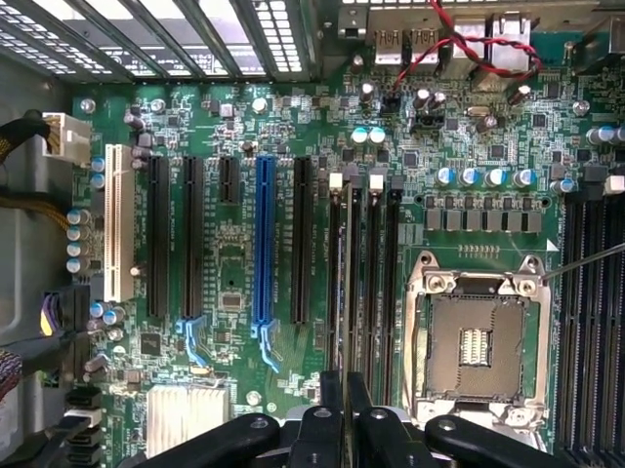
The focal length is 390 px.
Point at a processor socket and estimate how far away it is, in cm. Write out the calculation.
Position in the image: (476, 335)
Opposite edges: (403, 338), (549, 345)
Span in the image = sqrt((549 - 403)^2 + (345 - 338)^2) = 146 px
Real span: about 7.8 cm
Depth = focal length * real span / span in the image = 390 * 7.8 / 146 = 20.8 cm
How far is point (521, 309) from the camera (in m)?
0.20
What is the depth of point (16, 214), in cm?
19.4
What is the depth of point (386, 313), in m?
0.21
